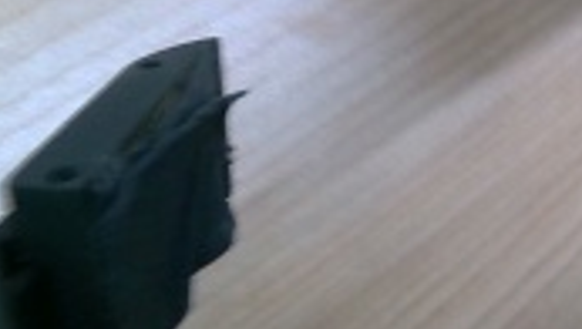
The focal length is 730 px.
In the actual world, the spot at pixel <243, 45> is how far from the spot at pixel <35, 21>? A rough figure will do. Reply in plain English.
39 mm
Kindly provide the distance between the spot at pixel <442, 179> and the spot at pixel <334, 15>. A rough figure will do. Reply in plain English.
I'd say 41 mm.
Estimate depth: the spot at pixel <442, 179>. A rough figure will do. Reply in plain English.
Looks like 147 mm.
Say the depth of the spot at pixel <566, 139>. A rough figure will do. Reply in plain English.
It's about 149 mm away.
